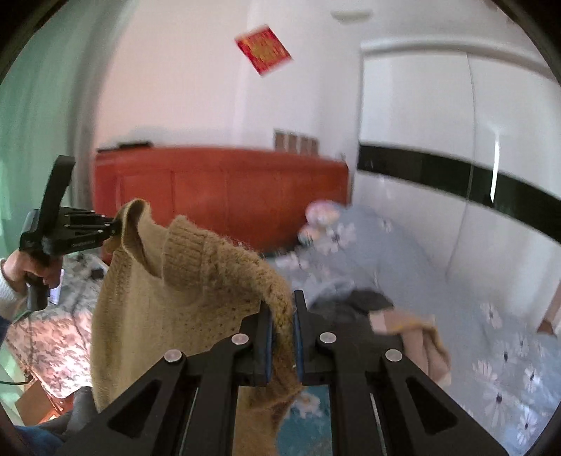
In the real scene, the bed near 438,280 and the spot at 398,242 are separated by three hundred ninety-three millimetres, point to point.
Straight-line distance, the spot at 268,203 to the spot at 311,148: six hundred seventeen millimetres.
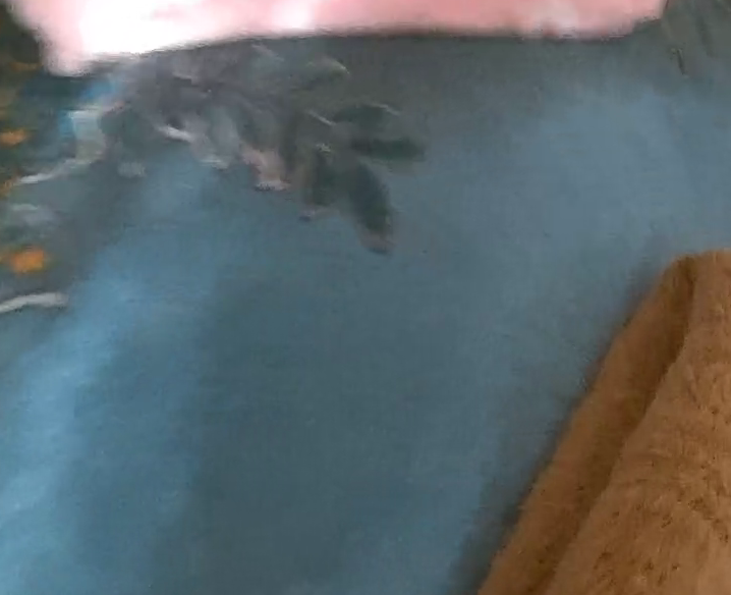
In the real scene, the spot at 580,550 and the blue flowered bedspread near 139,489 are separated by one hundred five millimetres, point to point.
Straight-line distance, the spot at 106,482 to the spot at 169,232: sixty-five millimetres.
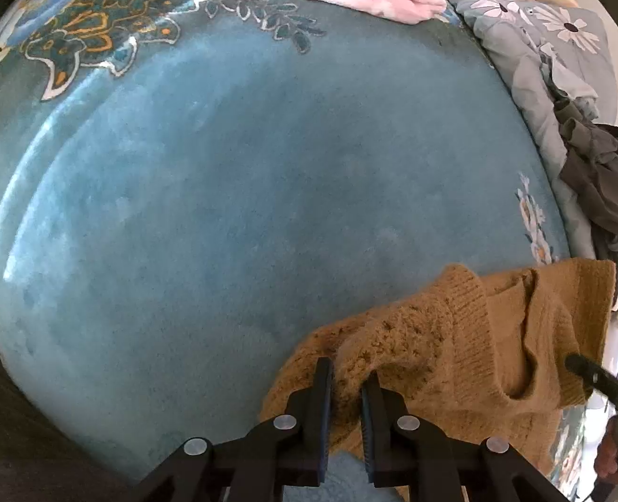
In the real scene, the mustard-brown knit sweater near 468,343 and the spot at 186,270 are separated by one hundred forty-eight millimetres, point to point.
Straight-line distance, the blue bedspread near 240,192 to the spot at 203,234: twenty-nine millimetres.
